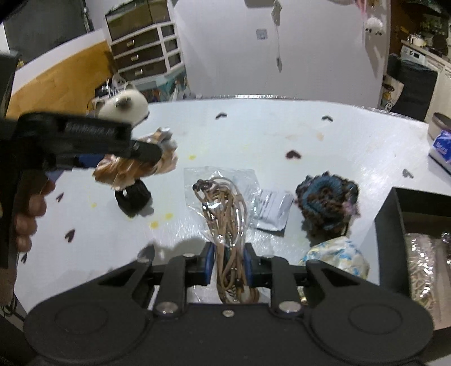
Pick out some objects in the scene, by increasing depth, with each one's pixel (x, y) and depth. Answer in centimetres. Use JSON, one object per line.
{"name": "crumpled patterned plastic wrapper", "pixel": [120, 173], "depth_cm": 18.2}
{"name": "crumpled patterned plastic wrapper", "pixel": [340, 252], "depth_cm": 18.8}

